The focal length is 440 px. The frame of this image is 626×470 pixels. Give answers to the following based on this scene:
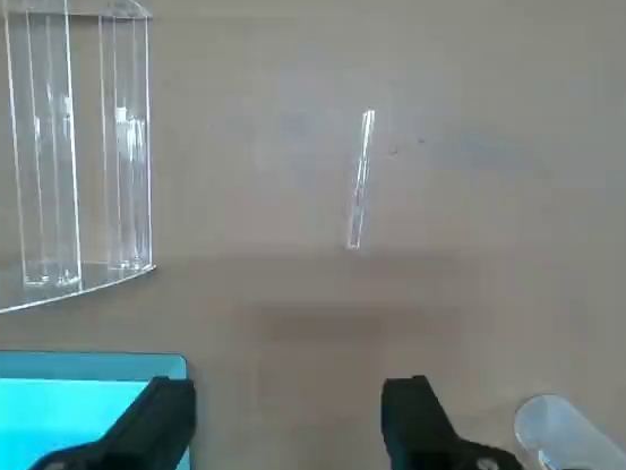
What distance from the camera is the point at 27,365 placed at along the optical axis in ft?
1.829

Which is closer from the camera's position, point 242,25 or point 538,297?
point 242,25

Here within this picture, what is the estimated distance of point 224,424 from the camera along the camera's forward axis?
607 millimetres

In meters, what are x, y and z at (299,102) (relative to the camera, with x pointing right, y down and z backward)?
(-0.017, -0.163, -0.546)

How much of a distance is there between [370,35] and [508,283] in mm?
362

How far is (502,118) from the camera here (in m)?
0.545

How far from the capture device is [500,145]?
1.803 ft

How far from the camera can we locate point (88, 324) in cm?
58.9

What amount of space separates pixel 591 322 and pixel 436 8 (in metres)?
0.455

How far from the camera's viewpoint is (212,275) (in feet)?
1.893

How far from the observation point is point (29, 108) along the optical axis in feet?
1.800

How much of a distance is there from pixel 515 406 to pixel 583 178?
321 millimetres

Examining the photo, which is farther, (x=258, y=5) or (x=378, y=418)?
(x=378, y=418)

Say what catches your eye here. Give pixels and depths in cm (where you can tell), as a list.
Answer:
- clear rack (54, 141)
- desk (496, 197): 55.8 cm
- thermometer (359, 179): 55.8 cm

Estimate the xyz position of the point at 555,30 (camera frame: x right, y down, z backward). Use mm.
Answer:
(294, -249, -529)

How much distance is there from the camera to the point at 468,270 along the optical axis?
0.572m

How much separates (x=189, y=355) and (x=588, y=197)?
0.565 meters
